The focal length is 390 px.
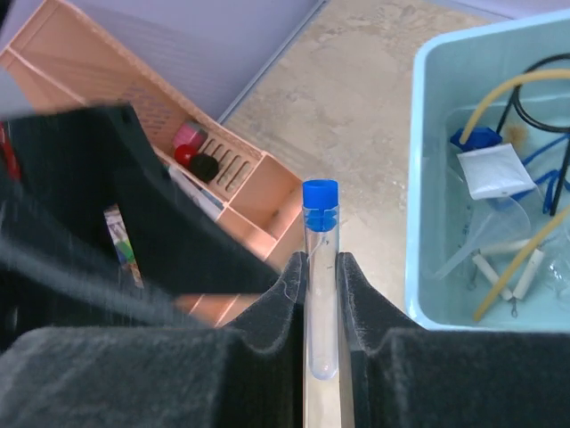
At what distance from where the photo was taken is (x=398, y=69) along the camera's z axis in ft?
1.820

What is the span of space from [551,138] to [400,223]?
0.198 meters

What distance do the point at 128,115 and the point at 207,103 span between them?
550mm

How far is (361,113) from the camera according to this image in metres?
0.557

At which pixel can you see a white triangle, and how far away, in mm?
(527, 274), 356 mm

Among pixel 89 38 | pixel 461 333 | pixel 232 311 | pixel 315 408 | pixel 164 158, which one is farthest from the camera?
pixel 164 158

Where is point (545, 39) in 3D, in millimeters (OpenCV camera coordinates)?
(240, -162, 332)

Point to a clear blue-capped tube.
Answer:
(321, 259)

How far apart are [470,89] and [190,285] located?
0.363 m

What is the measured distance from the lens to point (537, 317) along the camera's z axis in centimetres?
36.0

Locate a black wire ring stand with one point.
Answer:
(566, 85)

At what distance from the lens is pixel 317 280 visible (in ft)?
0.436

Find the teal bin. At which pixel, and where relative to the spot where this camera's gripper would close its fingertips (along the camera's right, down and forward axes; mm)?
[414, 178], offset (97, -48, 177)

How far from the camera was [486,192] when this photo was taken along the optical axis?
14.19 inches

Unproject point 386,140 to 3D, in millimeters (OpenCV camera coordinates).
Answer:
(139, -101, 521)

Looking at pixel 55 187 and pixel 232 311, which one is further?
pixel 232 311

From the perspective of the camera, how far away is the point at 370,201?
499mm

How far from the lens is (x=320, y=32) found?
2.161 ft

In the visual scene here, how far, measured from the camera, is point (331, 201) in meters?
0.133

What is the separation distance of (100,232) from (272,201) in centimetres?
36.4

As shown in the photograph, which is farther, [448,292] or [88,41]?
[88,41]
